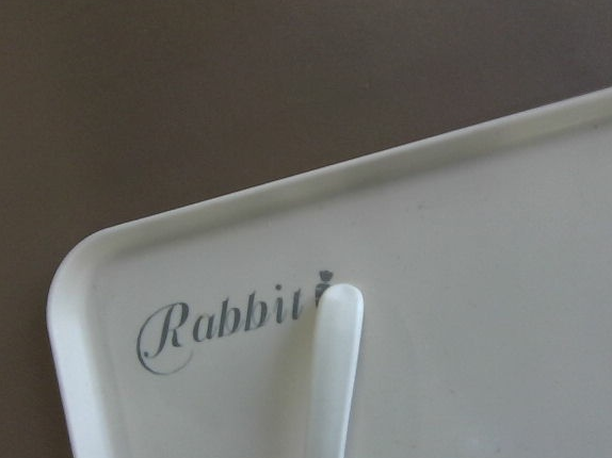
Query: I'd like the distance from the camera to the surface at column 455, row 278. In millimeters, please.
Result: 184 millimeters.
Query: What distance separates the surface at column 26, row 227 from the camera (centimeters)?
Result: 22.0 centimeters.
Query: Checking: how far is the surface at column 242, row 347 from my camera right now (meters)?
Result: 0.197 meters.
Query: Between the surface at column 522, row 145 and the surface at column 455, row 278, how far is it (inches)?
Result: 2.2 inches.
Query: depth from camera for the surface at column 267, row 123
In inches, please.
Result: 8.0 inches.
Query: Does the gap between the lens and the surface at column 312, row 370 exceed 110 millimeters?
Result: Yes.
